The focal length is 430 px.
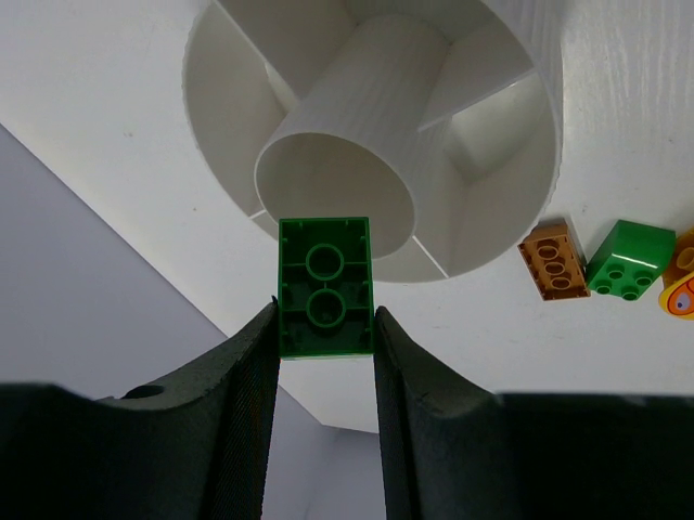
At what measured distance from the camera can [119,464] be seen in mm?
49

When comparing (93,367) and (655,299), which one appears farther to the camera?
(93,367)

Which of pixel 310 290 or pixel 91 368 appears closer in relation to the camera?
pixel 310 290

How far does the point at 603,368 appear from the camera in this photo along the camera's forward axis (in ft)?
1.222

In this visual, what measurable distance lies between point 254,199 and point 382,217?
0.239 ft

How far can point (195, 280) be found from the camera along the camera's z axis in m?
0.502

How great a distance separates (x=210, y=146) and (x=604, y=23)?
183 millimetres

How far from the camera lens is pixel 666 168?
22.2 cm

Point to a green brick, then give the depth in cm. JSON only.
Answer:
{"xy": [323, 287], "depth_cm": 14.7}

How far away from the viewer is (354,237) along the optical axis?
154mm

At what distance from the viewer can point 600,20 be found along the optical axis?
183mm

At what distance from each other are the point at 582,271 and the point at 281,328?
236mm

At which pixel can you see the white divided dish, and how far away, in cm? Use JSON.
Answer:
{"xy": [478, 163], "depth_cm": 23.3}

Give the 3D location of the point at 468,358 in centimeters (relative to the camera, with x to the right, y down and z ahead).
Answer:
(12.6, 9.7, 43.2)

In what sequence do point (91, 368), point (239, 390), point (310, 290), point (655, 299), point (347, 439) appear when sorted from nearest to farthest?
point (239, 390) → point (310, 290) → point (655, 299) → point (91, 368) → point (347, 439)

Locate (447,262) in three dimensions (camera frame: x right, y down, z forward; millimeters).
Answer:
(48, 0, 201)

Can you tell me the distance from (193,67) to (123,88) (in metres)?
0.186

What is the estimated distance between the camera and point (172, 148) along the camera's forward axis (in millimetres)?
338

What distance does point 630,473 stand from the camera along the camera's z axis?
3.1 centimetres
